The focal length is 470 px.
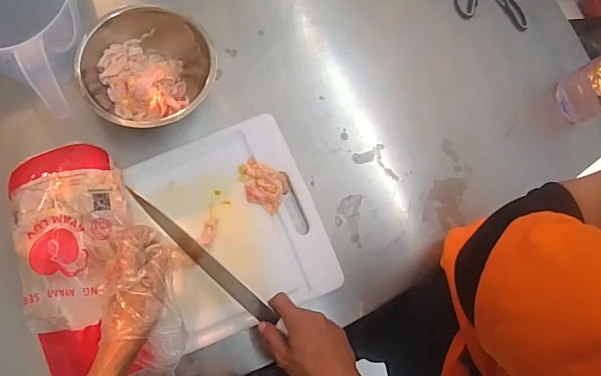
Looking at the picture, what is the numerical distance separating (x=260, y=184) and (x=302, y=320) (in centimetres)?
18.6

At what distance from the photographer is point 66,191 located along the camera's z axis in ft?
1.634

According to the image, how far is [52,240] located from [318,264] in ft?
1.097

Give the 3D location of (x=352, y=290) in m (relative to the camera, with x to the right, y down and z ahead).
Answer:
(0.073, 0.135, 0.616)

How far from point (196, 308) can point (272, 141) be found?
0.786 ft

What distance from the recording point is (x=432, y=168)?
67.8 cm

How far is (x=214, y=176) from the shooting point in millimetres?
591

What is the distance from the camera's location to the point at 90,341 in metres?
0.491

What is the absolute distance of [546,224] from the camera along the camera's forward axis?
33.8 centimetres

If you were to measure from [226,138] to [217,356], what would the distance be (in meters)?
0.283

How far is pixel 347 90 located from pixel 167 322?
1.370 ft

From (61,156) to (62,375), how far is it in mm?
286

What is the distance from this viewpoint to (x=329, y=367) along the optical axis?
18.20 inches

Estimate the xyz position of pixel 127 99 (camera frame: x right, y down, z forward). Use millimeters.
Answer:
(-218, -119, 563)

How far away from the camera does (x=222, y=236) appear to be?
1.870ft

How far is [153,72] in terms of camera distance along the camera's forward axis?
56.7cm

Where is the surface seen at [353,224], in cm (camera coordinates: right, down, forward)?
(7.4, 4.8, 63.4)

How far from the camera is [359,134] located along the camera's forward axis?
66.1cm
